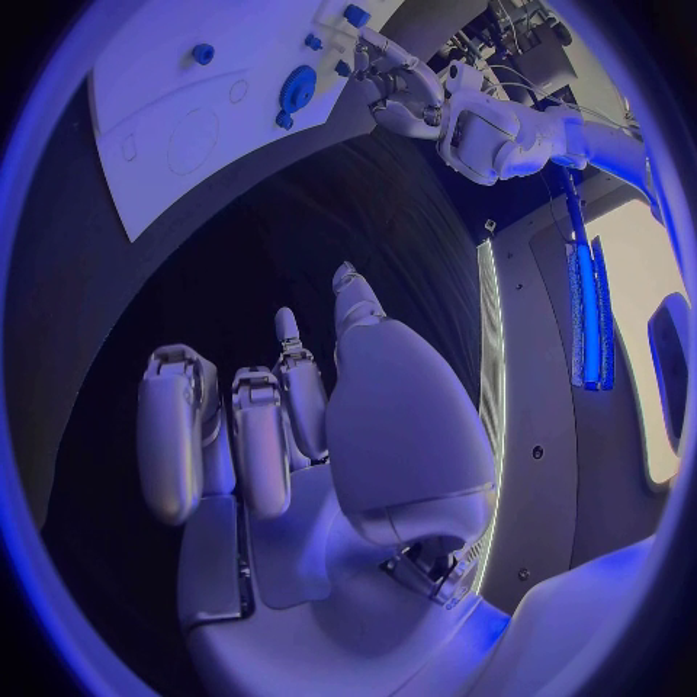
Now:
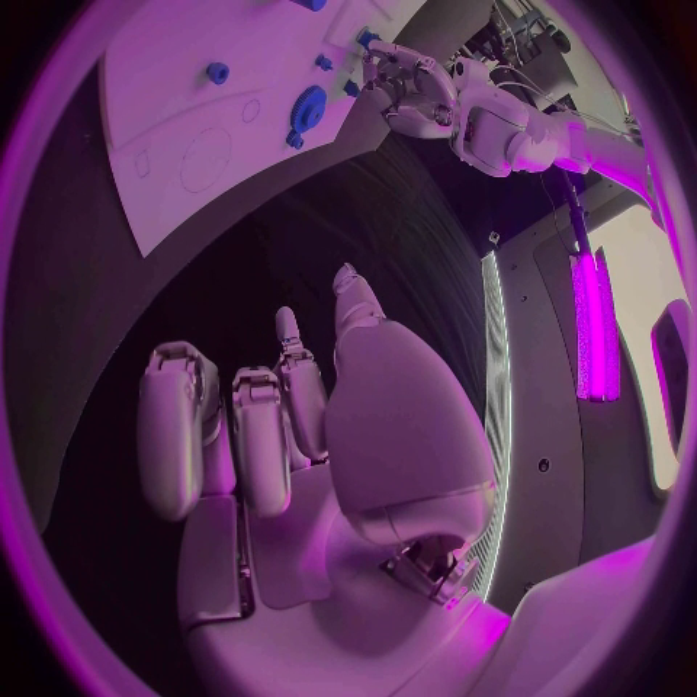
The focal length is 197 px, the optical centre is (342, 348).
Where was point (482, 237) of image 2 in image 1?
[478, 224]
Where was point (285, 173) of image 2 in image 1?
[275, 155]
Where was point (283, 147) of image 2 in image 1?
[273, 127]
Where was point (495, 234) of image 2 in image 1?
[491, 222]
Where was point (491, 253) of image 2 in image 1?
[487, 240]
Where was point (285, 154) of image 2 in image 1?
[275, 135]
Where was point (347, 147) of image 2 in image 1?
[340, 129]
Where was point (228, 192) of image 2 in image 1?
[217, 174]
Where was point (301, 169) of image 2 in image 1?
[292, 151]
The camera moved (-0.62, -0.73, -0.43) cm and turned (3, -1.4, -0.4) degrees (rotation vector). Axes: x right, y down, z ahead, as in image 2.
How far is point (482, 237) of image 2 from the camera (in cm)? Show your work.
In image 1: (478, 224)
Lens distortion: too large to triangulate
Depth by eye ≈ 248.6 cm
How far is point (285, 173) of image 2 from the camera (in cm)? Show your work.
In image 1: (275, 155)
Lens distortion: too large to triangulate
Depth by eye ≈ 30.7 cm
